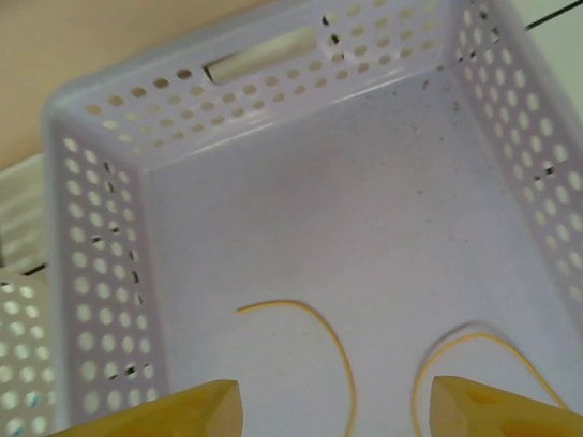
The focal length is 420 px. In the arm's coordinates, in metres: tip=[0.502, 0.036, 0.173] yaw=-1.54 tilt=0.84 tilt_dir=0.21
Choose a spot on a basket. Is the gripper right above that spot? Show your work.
Basket: at (402, 178)
Where the gripper would land: (388, 400)
Offset right in the picture ≈ 0.018 m
Offset up in the picture ≈ 0.134 m
Picture right, in the arm's axes = (cos(yaw), sin(yaw)) = (cos(-1.54), sin(-1.54)) = (0.031, -1.000)
Picture up, in the arm's axes = (-sin(yaw), cos(yaw)) = (1.000, 0.031)
Move = offset right × picture right + offset up × picture up = 0.018 × (0.031, -1.000) + 0.134 × (1.000, 0.031) = (0.135, -0.014) m
Target = tip + move = (0.502, 0.036) + (0.135, -0.014) = (0.637, 0.022) m
Length of the move = √(0.135² + (-0.014)²) = 0.136 m
Lined up (within 0.02 m)? 0.136 ≥ 0.02, so no
